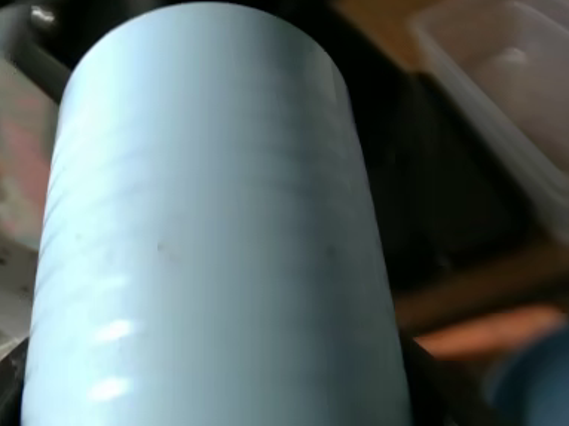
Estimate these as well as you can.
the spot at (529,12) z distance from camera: 58.2 cm
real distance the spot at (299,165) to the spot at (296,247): 1.4 cm
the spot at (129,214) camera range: 6.9 cm
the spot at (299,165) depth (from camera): 7.8 cm
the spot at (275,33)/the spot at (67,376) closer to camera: the spot at (67,376)
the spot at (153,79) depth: 7.9 cm
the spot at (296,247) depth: 7.0 cm
